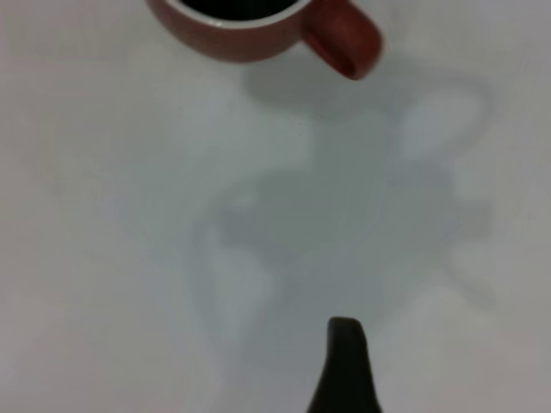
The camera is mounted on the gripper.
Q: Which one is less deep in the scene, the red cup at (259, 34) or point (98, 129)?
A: The red cup at (259, 34)
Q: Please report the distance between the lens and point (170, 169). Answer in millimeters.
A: Approx. 299mm
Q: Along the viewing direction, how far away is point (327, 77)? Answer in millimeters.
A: Approx. 300mm
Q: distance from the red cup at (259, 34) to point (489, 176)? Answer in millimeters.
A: Approx. 175mm
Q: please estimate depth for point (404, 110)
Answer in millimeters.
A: Approx. 306mm
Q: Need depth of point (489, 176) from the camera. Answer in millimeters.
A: Approx. 317mm
